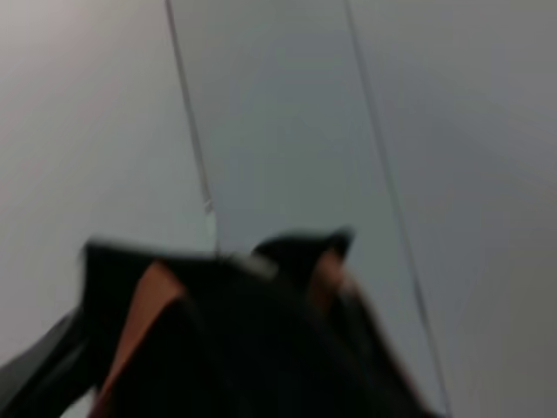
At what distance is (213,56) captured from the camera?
2.764 feet

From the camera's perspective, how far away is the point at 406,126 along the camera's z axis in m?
0.599

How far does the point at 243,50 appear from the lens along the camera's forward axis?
0.790 metres

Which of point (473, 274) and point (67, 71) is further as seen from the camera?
point (67, 71)

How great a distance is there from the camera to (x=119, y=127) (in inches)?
33.23

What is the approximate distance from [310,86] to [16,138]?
0.419 meters

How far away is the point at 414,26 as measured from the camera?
0.577m

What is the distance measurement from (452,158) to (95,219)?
0.524 meters

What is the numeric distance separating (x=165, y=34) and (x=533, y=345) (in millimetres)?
740

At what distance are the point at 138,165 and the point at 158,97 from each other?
12.6 centimetres

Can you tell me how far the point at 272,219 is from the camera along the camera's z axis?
792mm

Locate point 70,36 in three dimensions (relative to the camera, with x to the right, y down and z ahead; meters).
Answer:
(-0.329, -0.267, 0.816)

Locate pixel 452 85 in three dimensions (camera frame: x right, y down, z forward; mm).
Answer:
(176, -130, 553)

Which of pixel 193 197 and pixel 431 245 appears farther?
pixel 193 197

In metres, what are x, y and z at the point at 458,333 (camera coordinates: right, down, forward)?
(0.195, 0.138, 0.595)

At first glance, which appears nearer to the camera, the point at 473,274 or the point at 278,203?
the point at 473,274

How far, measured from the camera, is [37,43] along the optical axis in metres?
0.785

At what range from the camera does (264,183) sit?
800mm

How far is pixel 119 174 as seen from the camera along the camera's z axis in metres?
0.832

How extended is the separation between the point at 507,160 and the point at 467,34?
13.4cm

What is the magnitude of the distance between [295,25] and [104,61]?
332mm
